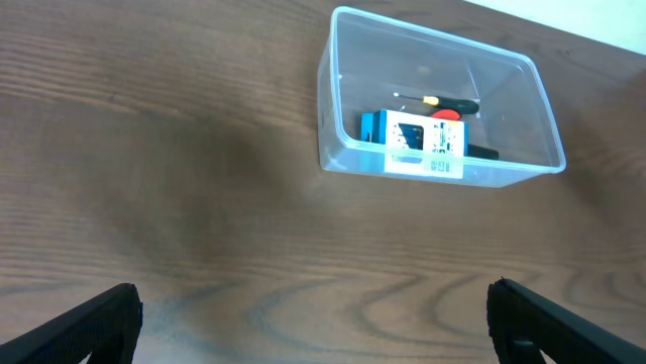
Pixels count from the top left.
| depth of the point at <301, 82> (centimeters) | 45 |
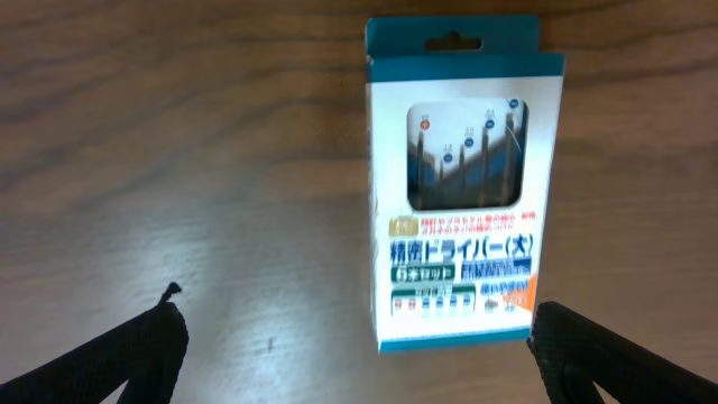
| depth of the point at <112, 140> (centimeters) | 16 |
